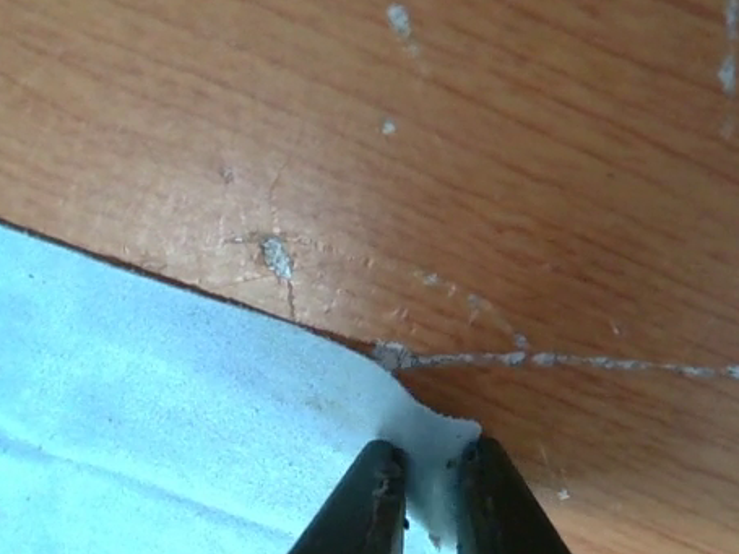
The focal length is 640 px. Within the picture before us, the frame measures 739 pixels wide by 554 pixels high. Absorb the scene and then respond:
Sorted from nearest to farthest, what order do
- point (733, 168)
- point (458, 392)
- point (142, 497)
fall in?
point (733, 168) < point (458, 392) < point (142, 497)

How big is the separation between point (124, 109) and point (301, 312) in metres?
0.035

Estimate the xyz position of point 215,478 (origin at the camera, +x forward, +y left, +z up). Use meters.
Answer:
(0.108, 0.025, -0.033)

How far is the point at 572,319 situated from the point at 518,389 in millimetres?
13

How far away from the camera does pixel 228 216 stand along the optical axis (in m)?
0.087

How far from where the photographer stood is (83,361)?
103 millimetres

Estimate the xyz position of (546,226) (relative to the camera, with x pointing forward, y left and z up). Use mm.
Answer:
(78, -22, 6)

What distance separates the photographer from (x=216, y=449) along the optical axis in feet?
0.344

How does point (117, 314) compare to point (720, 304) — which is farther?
point (117, 314)

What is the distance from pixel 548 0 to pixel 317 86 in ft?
0.094

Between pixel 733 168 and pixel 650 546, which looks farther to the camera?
pixel 650 546

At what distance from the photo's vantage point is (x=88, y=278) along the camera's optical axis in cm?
9.6

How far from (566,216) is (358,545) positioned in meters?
0.044

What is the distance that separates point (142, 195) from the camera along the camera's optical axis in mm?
89

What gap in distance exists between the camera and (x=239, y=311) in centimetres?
9.3

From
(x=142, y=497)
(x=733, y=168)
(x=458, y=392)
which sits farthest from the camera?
(x=142, y=497)

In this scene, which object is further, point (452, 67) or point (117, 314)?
point (117, 314)

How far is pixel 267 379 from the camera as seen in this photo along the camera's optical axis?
0.097 metres

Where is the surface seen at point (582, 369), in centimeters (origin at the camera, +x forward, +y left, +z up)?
(8.5, -2.9, -1.3)

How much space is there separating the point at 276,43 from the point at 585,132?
38mm

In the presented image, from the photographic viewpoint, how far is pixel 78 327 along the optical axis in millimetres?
100

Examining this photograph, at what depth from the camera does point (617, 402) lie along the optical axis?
0.283ft
